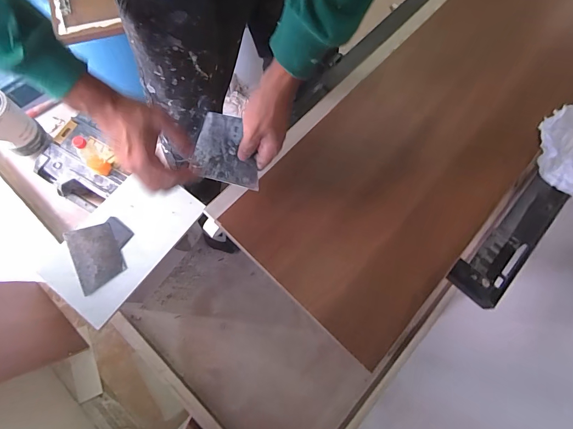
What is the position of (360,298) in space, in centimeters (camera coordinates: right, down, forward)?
(10.3, 11.8, 49.8)

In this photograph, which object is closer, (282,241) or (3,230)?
(282,241)

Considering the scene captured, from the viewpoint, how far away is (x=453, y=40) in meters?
0.68

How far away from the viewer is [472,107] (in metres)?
0.63

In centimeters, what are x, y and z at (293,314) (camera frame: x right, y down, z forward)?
(1.6, 29.1, 101.6)

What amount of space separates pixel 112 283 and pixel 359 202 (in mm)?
531

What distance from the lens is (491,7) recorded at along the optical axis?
726mm

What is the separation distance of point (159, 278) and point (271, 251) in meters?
0.65

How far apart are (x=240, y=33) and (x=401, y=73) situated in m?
0.31

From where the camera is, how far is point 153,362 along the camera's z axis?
914 mm

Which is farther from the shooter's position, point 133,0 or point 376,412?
point 376,412

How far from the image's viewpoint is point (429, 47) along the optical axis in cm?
66.1

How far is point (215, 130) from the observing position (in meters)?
0.49

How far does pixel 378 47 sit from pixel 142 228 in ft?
2.03

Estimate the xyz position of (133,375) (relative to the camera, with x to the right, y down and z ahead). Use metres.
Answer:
(-0.547, 0.569, 1.197)

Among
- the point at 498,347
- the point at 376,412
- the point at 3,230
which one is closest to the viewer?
the point at 498,347

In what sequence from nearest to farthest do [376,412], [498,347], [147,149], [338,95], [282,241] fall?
[147,149]
[282,241]
[338,95]
[498,347]
[376,412]

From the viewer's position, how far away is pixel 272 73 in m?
0.39

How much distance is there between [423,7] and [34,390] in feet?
5.04

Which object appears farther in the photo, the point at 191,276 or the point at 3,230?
the point at 3,230

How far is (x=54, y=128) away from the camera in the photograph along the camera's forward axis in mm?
1129

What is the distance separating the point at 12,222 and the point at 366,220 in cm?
201.9

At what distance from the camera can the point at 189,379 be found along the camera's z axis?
36.36 inches
